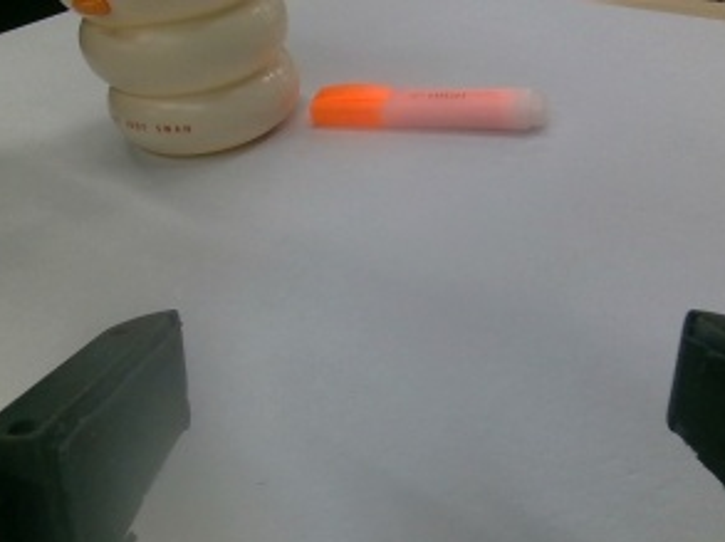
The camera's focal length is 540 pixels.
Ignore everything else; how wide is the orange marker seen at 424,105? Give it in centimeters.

2.0 cm

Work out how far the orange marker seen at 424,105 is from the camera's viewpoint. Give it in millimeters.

268 mm

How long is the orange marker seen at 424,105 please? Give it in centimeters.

11.9 cm

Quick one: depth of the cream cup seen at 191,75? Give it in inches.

9.6 in

